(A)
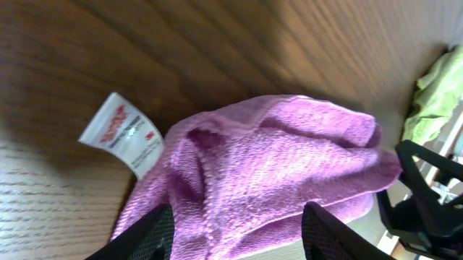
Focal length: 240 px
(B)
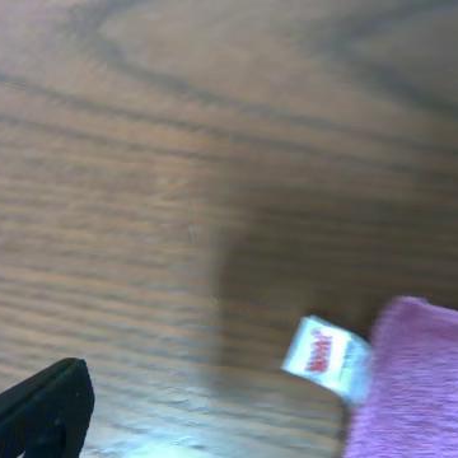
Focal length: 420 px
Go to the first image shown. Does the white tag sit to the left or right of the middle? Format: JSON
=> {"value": "left"}
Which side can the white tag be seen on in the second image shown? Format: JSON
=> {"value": "right"}
